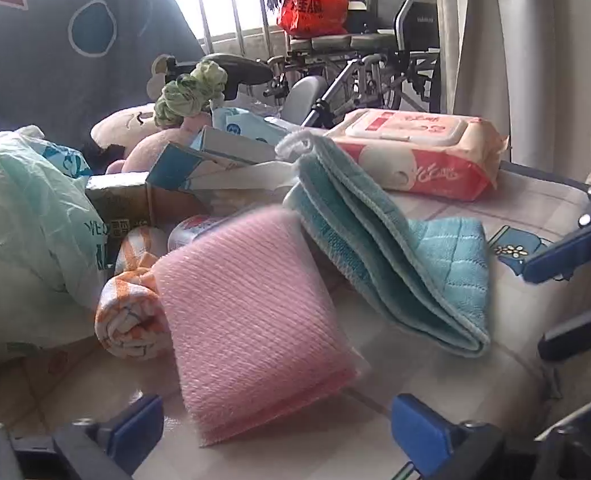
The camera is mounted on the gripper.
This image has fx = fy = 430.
camera to point (233,256) distance pls -> 192mm
Let me know the depth of point (63,133). -> 1323mm
Let me know the depth of point (193,28). -> 1575mm
Is point (277,232) less than 120mm from the camera? (Y/N) -> N
what depth is point (247,268) at -> 188mm
